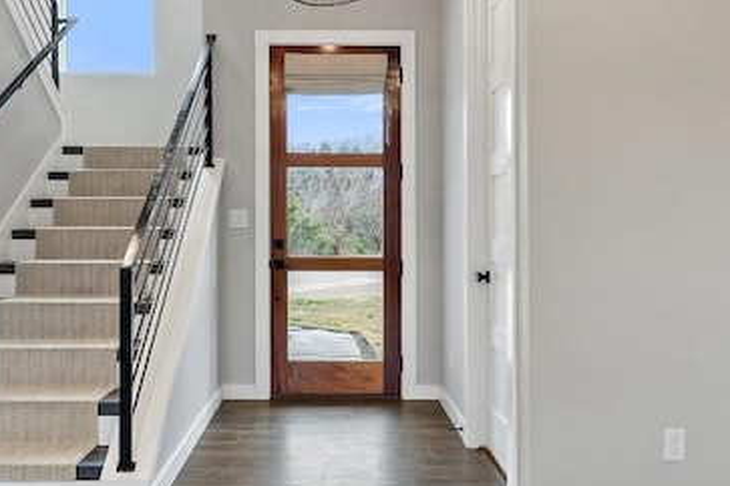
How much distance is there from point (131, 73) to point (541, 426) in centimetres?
458

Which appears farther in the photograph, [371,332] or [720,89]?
[371,332]

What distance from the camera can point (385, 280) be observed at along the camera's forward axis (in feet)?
15.7

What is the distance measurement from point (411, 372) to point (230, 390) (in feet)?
3.94

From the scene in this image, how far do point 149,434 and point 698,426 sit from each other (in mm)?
2097

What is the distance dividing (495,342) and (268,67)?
2337 mm

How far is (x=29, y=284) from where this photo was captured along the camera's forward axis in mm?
3799

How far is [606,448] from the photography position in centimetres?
262

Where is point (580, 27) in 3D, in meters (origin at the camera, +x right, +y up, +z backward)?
(0.77, 0.78, -2.60)

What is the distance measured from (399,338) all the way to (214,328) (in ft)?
4.02

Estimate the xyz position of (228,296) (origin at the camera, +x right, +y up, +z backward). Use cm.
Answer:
(-91, -35, -469)

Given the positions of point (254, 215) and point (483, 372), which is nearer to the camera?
point (483, 372)

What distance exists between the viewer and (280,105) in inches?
186

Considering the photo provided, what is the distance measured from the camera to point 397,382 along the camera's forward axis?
4.83m

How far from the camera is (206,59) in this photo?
4.43 meters

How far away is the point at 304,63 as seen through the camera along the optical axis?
15.6 feet

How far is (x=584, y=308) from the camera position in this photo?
262 cm

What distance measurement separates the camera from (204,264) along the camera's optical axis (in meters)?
4.05

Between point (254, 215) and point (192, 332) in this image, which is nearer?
point (192, 332)

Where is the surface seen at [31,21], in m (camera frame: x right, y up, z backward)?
(-2.07, 1.38, -4.34)

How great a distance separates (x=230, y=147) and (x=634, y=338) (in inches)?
116

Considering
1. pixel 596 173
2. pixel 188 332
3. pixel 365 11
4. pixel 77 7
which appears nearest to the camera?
pixel 596 173

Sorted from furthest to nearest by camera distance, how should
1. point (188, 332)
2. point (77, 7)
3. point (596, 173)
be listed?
point (77, 7)
point (188, 332)
point (596, 173)
